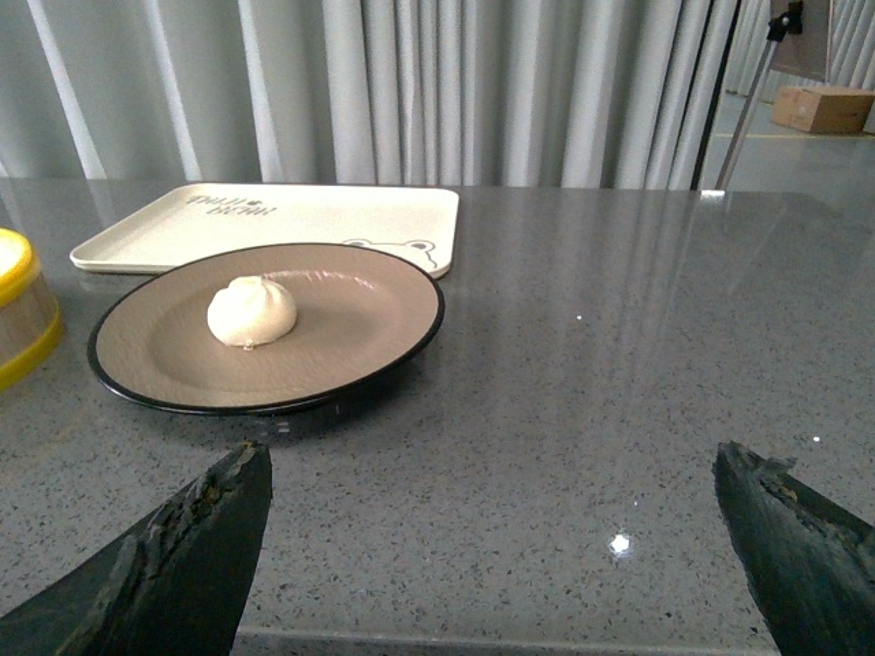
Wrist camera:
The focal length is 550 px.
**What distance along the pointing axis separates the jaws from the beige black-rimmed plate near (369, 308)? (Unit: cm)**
about 28.8 centimeters

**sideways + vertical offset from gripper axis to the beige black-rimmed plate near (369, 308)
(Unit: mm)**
60 millimeters left, 118 millimeters down

